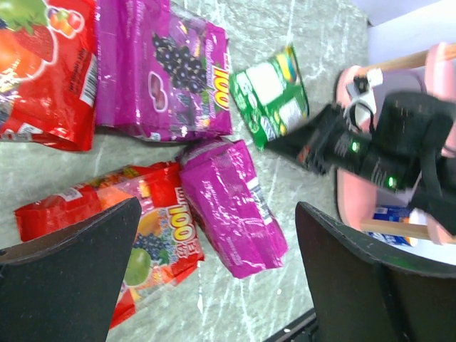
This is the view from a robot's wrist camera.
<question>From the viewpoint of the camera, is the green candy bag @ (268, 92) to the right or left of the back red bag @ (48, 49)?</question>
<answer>right</answer>
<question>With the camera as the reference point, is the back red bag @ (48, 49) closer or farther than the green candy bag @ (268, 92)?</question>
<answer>closer</answer>
